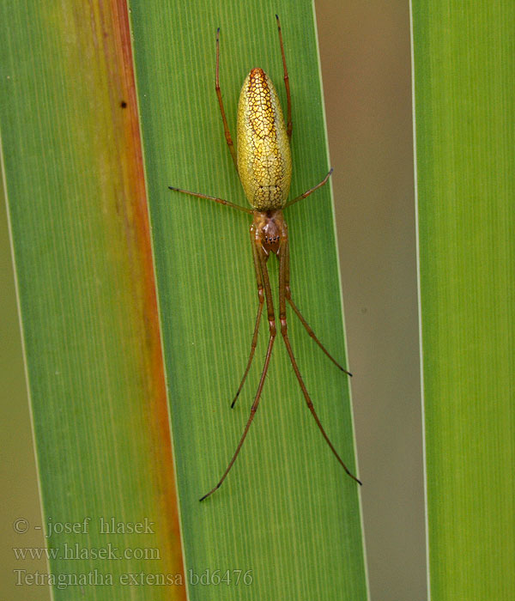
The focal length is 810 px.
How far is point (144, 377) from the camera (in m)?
0.047
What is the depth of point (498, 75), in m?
0.046
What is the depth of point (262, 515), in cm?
4.8
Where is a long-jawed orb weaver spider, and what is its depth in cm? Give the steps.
Location: (269, 217)
Edges: (217, 488), (275, 15)
Apparent size = sqrt((275 - 217)^2 + (488 - 15)^2) = 477 px
Actual size ≈ 2.8 cm
Depth = focal length * actual size / apparent size = 810 * 2.8 / 477 = 4.8 cm
